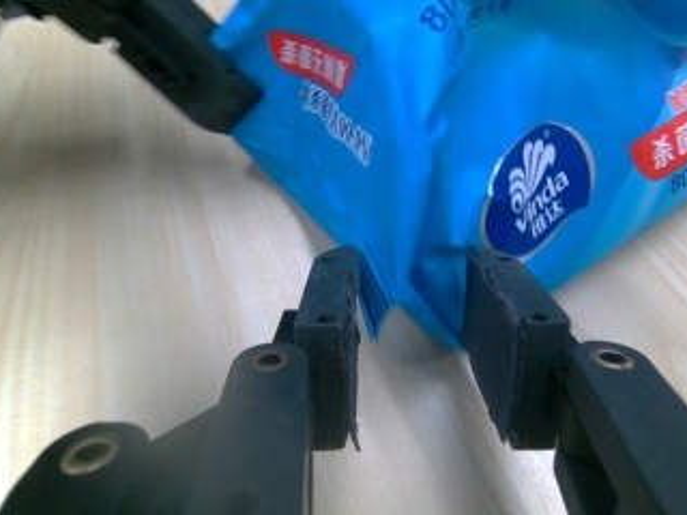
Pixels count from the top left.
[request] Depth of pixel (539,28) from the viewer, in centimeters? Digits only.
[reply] 11.1
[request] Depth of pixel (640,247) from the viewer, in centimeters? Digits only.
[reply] 13.5
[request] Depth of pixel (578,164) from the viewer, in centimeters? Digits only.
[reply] 11.1
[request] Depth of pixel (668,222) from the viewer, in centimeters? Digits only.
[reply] 13.9
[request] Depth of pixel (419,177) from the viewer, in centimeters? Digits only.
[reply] 9.1
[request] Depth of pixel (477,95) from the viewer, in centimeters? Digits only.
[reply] 10.8
